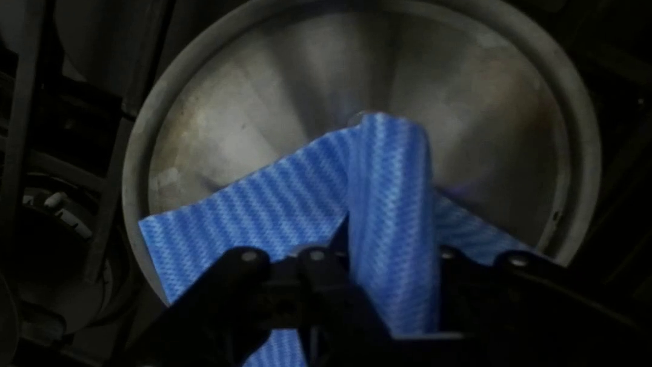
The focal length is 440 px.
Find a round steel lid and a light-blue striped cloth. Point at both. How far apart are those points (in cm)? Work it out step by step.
Round steel lid: pixel (262, 128), depth ≈ 18.6 cm
Light-blue striped cloth: pixel (395, 193), depth ≈ 12.9 cm
Gap in the image plane ≈ 4.9 cm
Depth gap = 18.6 - 12.9 = 5.7 cm
Total distance = √(gap in the image plane² + depth gap²) = √(4.9² + 5.7²) = 7.5 cm
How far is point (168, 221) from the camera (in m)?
0.171
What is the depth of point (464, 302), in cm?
10.4
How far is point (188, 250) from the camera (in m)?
0.170
